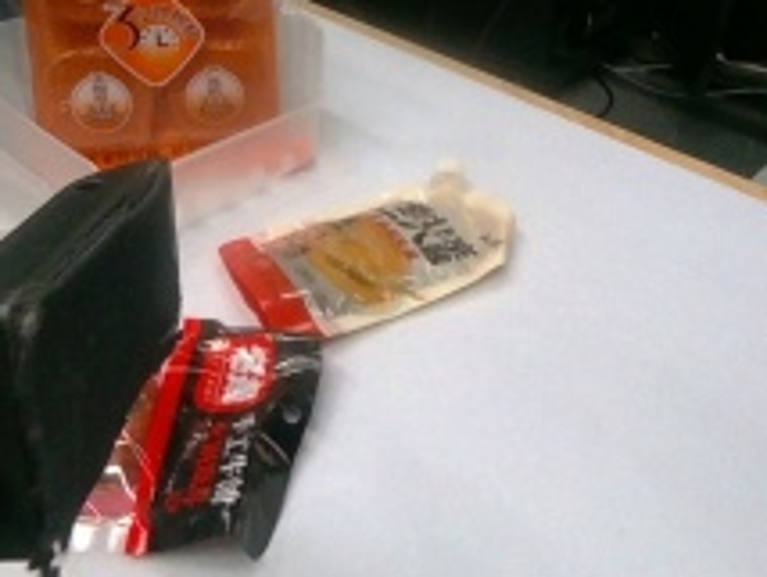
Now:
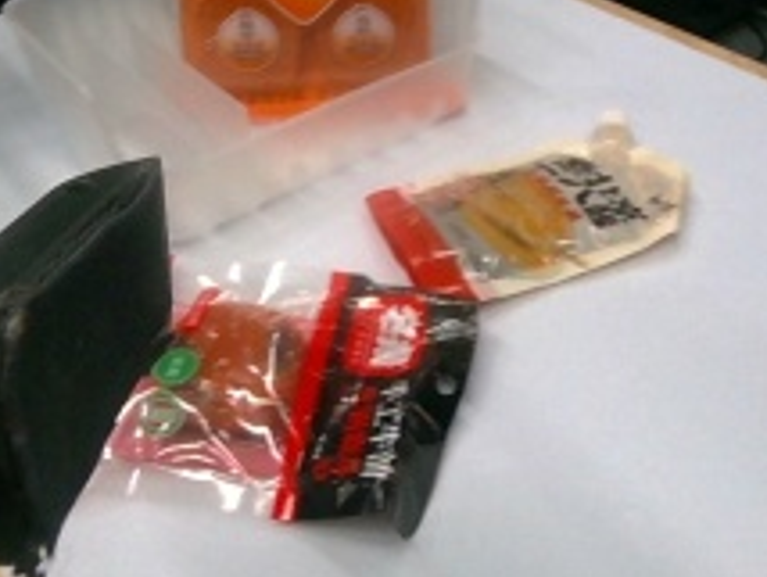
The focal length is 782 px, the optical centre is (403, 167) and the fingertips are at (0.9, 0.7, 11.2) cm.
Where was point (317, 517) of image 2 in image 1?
[168, 547]
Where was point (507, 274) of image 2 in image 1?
[350, 311]
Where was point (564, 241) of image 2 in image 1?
[403, 279]
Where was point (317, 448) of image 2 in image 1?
[169, 482]
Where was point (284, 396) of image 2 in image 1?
[137, 436]
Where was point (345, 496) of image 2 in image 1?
[196, 522]
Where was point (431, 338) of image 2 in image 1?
[279, 373]
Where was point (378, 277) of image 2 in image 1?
[228, 321]
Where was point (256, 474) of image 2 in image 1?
[109, 514]
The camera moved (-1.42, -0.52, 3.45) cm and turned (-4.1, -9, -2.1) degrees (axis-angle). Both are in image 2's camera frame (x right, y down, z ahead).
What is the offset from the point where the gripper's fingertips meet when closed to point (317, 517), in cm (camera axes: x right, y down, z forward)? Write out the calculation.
Match in image 1: (168, 547)
Lens distortion: small
Without the rotation = (168, 547) rotated by (4.1, 9, 2.1) degrees = (290, 462)
Disparity in y = 462 − 517 = -55 px
Pixels from centre = 462 − 167 = 295 px
Depth = (focal length × move down − pixels from centre × move ahead) / disparity = (782 × (-0.52) − 295 × 3.45) / (-55) = (-406.64 − 1017.75) / (-55) = -1424.39 / (-55) = 25.9 cm
Right of the camera = (x − centre x) × depth / focal length = (317 − 403) × 25.9 / 782 = -2.8 cm
Down from the camera = (y − centre y) × depth / focal length = (517 − 167) × 25.9 / 782 = 11.6 cm
Offset = (right, down, depth) − fingertips = (-2.8, 11.6, 25.9) − (0.9, 0.7, 11.2) = (-3.7, 10.9, 14.7) cm
If I closed now, would that point be between the fingertips? no
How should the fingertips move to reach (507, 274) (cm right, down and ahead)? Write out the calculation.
Match in image 1: (350, 311)
Lens distortion: small
Without the rotation = (350, 311) rotated by (4.1, 9, 2.1) degrees = (469, 254)
Disparity in x = 469 − 507 = -38 px
Pixels from centre = 469 − 403 = 66 px
Depth = (focal length × move right − pixels from centre × move ahead) / disparity = (782 × (-1.42) − 66 × 3.45) / (-38) = (-1110.44 − 227.7) / (-38) = -1338.14 / (-38) = 35.2 cm
Right of the camera = (x − centre x) × depth / focal length = (507 − 403) × 35.2 / 782 = 4.7 cm
Down from the camera = (y − centre y) × depth / focal length = (274 − 167) × 35.2 / 782 = 4.8 cm
Offset = (right, down, depth) − fingertips = (4.7, 4.8, 35.2) − (0.9, 0.7, 11.2) = (3.8, 4.1, 24.0) cm
If I closed now, would that point be between the fingertips? no
